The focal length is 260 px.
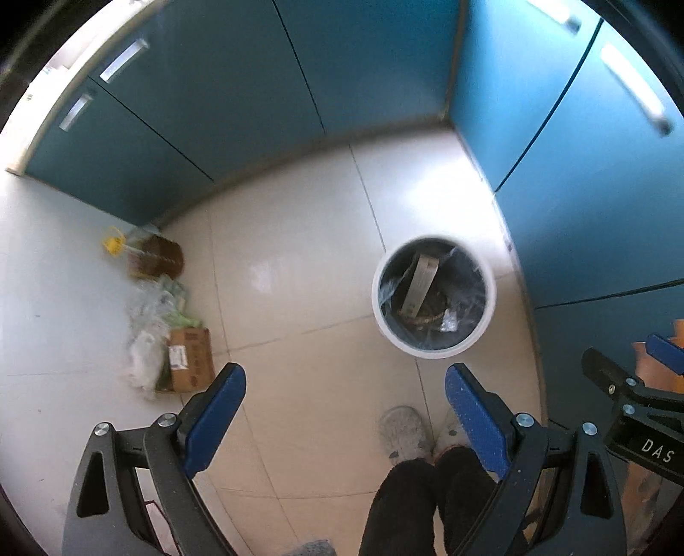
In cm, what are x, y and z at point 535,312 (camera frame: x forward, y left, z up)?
(53.6, -50.5, -5.1)

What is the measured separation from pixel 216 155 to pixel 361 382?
0.800 m

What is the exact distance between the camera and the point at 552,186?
0.343m

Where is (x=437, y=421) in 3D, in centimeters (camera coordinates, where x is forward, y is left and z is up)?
(64.1, -27.7, -37.0)

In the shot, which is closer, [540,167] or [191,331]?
[540,167]

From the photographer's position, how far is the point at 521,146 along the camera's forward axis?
1.272 feet

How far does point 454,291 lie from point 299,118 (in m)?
0.616

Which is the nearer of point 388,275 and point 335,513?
point 388,275

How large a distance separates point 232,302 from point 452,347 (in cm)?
65.6

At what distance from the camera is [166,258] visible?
732mm

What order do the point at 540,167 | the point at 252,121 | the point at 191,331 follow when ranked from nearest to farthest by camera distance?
the point at 540,167 → the point at 252,121 → the point at 191,331

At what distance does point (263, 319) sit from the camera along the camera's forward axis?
2.493ft

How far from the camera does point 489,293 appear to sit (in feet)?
1.444

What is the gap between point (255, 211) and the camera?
815 millimetres

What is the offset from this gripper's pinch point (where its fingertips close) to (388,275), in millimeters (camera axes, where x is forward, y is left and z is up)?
(398, -99, 70)

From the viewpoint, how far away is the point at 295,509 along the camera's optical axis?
66.2cm

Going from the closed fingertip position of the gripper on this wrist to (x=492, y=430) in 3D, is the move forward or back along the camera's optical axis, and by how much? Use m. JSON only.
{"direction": "back", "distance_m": 0.062}

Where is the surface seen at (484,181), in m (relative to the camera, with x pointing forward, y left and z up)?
(0.631, -0.423, 0.327)

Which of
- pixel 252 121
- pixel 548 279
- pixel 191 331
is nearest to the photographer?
pixel 548 279

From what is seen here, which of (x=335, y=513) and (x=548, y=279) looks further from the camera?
(x=335, y=513)

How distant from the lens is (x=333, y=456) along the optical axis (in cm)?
67.4

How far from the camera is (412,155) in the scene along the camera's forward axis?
29.66 inches

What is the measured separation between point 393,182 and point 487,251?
0.358 meters

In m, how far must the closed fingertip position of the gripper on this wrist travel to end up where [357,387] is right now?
0.608

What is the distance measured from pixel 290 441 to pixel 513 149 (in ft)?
3.259

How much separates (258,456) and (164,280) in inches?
25.84

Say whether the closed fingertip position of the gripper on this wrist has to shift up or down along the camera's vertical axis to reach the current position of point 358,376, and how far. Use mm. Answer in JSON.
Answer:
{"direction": "down", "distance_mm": 199}
